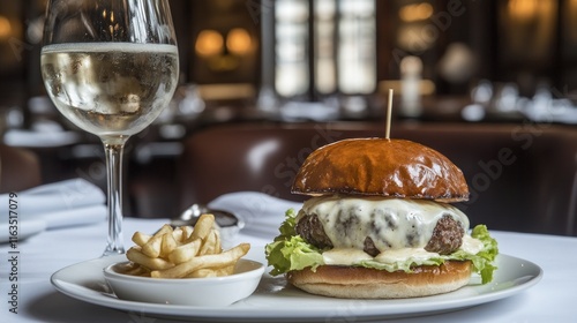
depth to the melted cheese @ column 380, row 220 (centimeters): 85.3
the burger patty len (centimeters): 11.0
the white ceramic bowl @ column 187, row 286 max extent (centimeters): 8.4
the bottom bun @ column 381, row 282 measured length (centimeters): 11.3
